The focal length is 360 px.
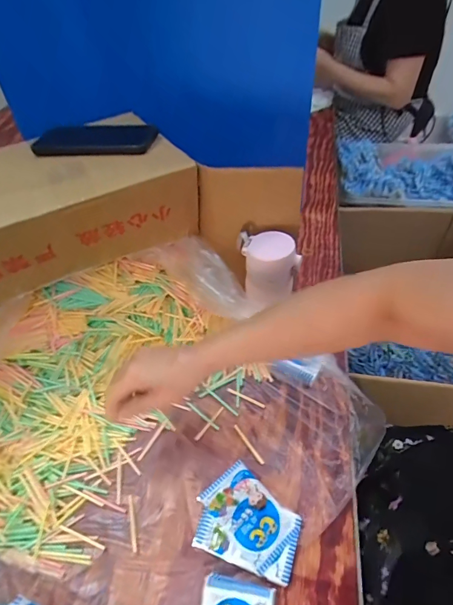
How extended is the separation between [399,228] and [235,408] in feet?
2.558

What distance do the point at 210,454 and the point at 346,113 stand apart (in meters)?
1.394

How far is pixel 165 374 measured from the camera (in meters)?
0.386

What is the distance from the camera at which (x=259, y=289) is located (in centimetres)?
48.9

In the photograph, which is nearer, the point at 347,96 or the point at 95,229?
the point at 95,229

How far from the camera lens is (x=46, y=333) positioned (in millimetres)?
532

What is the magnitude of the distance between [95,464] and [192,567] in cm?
17.4

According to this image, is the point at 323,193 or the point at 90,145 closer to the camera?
the point at 90,145

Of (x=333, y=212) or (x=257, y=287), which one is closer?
(x=257, y=287)

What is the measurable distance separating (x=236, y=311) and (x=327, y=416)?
0.196 metres

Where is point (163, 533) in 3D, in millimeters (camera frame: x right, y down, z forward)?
(-73, 270, 422)

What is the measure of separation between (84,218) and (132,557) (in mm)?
400

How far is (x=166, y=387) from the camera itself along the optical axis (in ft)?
1.263

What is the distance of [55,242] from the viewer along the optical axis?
45.6cm

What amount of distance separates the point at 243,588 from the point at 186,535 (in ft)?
0.270

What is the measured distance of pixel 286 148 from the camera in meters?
0.902

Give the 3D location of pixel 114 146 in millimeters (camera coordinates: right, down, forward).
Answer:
(-152, -211, 489)

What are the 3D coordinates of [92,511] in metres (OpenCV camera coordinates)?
(-0.166, 0.259, 0.448)

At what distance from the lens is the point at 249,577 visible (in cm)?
38.6

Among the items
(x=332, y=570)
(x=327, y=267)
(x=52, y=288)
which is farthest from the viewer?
(x=327, y=267)

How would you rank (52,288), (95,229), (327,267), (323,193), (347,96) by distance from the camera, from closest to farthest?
(95,229) < (52,288) < (327,267) < (323,193) < (347,96)

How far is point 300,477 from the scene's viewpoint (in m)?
0.460

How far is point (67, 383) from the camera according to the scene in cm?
53.3
